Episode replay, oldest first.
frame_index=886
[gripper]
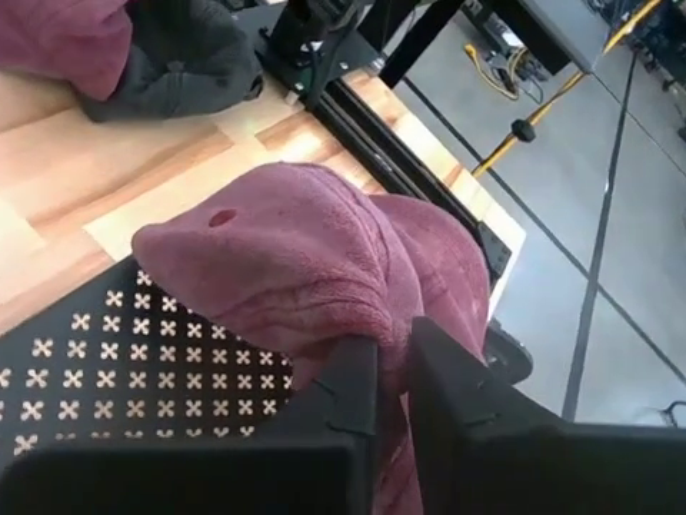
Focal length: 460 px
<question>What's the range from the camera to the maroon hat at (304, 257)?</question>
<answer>Somewhere near 10.6 cm.</answer>
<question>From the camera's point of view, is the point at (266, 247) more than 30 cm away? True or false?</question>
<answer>false</answer>
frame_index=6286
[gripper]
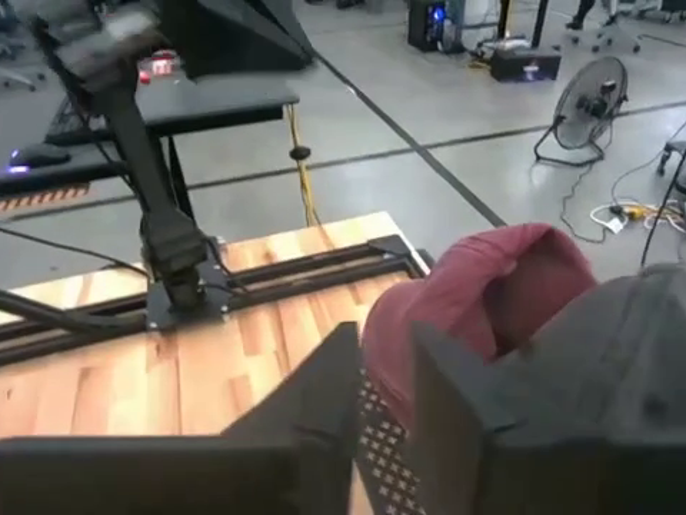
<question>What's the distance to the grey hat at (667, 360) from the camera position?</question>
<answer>The depth is 19.6 cm.</answer>
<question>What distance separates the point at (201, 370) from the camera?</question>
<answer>Somewhere near 64.8 cm.</answer>
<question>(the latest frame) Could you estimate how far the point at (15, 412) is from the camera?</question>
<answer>Approximately 60.0 cm.</answer>
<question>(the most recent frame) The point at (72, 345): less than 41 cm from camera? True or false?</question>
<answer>false</answer>
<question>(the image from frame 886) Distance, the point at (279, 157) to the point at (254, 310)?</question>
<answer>Looks like 39.8 cm.</answer>
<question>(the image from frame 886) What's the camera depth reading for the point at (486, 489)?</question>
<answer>Approximately 5.7 cm.</answer>
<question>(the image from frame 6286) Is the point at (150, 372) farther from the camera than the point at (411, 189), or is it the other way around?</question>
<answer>The point at (411, 189).</answer>
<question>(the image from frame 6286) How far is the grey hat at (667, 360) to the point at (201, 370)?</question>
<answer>They're about 57.5 cm apart.</answer>
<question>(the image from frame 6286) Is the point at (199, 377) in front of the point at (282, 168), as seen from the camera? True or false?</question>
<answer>true</answer>
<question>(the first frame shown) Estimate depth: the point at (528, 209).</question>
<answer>Its depth is about 271.1 cm.</answer>
